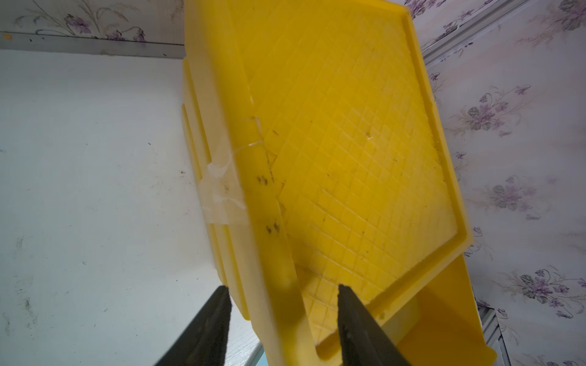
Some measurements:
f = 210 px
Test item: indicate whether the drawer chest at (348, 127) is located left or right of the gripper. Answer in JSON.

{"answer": "right"}

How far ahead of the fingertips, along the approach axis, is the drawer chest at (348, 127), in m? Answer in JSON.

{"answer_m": 0.072}

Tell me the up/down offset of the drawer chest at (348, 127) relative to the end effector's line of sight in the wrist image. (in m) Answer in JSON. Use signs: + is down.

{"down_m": -0.057}

